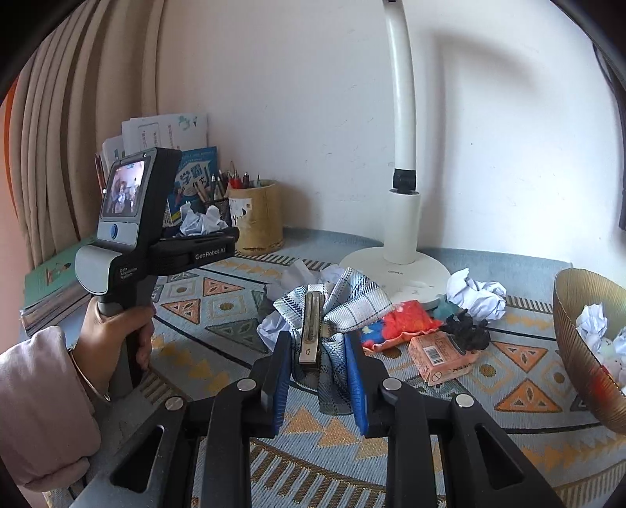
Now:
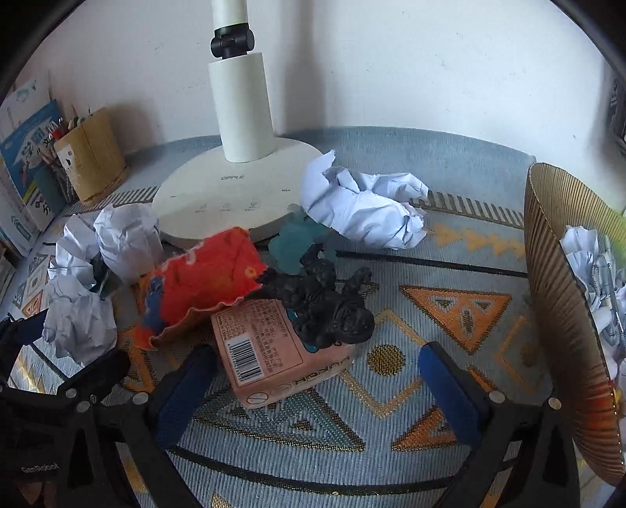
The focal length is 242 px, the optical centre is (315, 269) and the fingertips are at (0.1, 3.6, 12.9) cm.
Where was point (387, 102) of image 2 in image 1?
[480, 233]
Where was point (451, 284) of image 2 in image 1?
[515, 342]
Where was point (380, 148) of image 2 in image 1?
[474, 265]
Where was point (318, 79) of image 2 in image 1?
[441, 214]
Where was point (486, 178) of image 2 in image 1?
[537, 283]
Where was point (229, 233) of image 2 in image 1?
[415, 302]
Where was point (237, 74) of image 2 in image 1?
[408, 207]
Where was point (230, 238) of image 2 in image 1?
[416, 304]
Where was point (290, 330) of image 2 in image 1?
[452, 346]
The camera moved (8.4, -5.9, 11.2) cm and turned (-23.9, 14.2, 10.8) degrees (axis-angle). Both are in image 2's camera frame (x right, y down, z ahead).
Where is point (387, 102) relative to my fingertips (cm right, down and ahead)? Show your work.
Same point in image 1: (480, 233)
Lens distortion: too large to triangulate
Estimated depth ≈ 20.2 cm
Right of the camera ≈ 7.7 cm
Down from the camera ≈ -17.5 cm
Offset = (right, down, depth) - fingertips = (7.7, -17.5, 20.2) - (0.1, 3.6, 12.9) = (7.6, -21.1, 7.3) cm
Between the fingers? no
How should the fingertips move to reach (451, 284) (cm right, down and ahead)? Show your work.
Same point in image 1: (515, 342)
Lens distortion: too large to triangulate
Estimated depth ≈ 13.1 cm
Right of the camera ≈ 8.3 cm
Down from the camera ≈ 0.9 cm
Offset = (right, down, depth) - fingertips = (8.3, 0.9, 13.1) - (0.1, 3.6, 12.9) = (8.2, -2.7, 0.2) cm
Between the fingers? no
